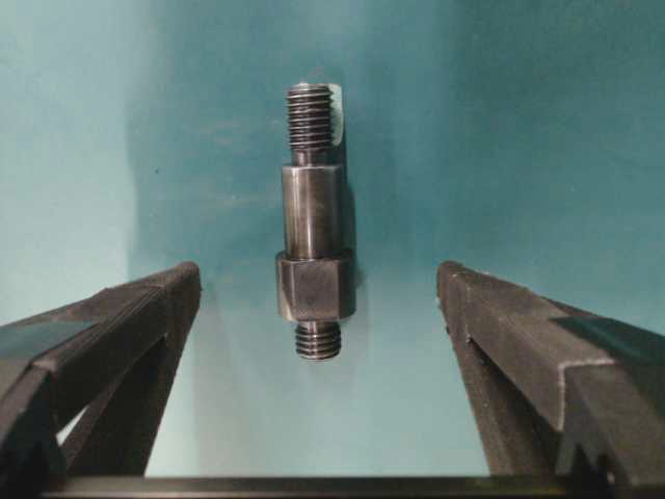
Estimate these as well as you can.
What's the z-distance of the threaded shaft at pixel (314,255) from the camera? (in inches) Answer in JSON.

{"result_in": 6.4}

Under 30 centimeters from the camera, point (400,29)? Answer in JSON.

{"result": true}

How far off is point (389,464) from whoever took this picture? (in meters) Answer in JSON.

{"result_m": 0.194}

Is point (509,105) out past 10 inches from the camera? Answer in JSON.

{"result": false}

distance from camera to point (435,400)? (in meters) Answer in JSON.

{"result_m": 0.189}

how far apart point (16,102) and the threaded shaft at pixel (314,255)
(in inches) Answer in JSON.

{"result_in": 3.2}

